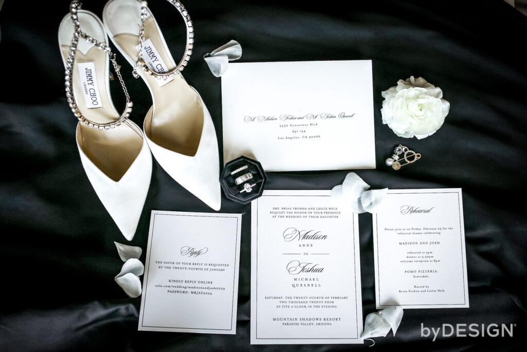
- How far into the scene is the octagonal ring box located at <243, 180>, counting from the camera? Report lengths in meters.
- ~0.494 meters.
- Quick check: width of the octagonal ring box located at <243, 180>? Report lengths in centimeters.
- ~5.3 centimeters.
